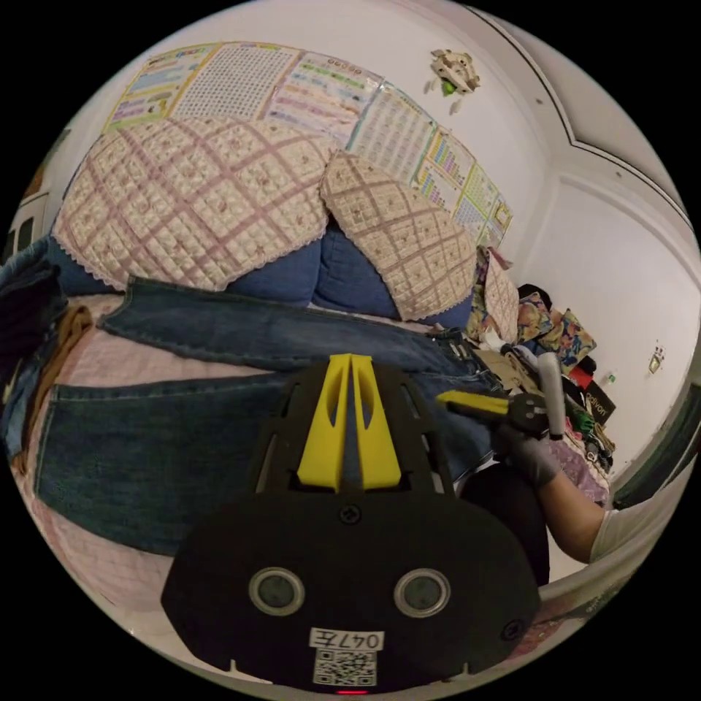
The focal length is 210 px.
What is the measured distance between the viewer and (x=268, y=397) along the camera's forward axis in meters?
0.492

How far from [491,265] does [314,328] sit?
2012 millimetres

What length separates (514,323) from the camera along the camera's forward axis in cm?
234.1

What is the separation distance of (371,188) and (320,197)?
31.1cm

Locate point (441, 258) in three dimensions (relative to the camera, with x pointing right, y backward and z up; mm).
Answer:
(641, -1299, 695)

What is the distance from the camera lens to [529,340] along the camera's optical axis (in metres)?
2.673

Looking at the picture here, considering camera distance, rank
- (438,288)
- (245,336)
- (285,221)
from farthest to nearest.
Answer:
(438,288) → (285,221) → (245,336)

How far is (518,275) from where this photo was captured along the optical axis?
2749 mm

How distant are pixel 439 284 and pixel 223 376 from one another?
1.420 m

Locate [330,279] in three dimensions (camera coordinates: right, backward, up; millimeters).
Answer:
(-116, -1046, 407)

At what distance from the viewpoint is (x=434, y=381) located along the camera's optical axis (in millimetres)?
873

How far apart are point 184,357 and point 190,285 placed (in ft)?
1.173

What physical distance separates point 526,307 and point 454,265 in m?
2.284

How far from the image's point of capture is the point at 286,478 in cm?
6.0

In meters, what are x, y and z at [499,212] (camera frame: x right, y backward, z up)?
(2.049, -1.990, 1.998)

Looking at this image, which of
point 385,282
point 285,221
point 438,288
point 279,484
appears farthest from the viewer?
point 438,288

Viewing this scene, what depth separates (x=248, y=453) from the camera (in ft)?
1.191

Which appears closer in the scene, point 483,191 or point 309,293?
point 309,293

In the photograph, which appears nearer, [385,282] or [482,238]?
[385,282]

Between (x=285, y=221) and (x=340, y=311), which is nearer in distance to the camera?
(x=285, y=221)

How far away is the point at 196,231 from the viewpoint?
565 millimetres

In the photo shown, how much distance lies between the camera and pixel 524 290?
266.7cm

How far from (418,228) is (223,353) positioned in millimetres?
1284
